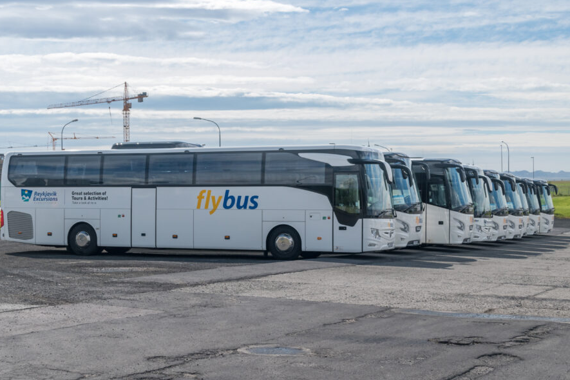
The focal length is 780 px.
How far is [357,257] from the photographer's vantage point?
22.6 m

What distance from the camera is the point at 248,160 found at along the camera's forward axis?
2211 centimetres

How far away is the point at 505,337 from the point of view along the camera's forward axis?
933 centimetres

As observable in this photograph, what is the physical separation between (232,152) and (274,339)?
1342 cm

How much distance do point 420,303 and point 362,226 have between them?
849 cm

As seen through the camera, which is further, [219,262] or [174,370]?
[219,262]

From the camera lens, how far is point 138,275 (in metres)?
16.8

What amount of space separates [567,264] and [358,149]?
634 centimetres

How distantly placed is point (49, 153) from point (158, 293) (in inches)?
481

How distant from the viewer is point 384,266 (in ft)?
63.7

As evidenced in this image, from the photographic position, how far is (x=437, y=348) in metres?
8.69

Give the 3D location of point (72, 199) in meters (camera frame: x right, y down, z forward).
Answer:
(-6.52, 0.31, 23.84)

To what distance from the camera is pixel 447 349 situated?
28.4 ft

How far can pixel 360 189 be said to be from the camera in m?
21.1

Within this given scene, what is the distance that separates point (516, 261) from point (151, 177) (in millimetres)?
10736

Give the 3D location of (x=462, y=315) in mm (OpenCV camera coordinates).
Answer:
(2522, 1793, 11133)

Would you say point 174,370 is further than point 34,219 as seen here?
No

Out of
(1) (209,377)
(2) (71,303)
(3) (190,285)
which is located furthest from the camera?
(3) (190,285)

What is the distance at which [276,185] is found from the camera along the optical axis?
2176 centimetres

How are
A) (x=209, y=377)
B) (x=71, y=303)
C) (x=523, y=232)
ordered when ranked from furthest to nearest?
(x=523, y=232), (x=71, y=303), (x=209, y=377)

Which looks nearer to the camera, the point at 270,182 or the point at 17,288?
the point at 17,288

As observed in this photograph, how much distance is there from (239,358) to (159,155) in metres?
15.6

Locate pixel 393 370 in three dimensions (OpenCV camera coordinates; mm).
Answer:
(1051, 1749, 7591)
